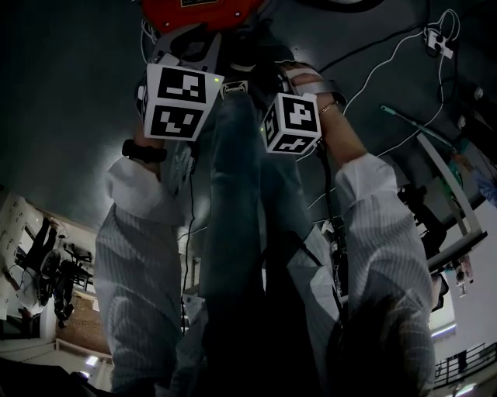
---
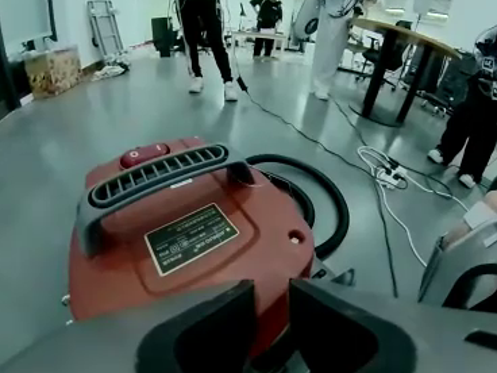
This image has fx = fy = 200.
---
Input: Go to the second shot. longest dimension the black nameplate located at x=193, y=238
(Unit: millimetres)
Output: 62
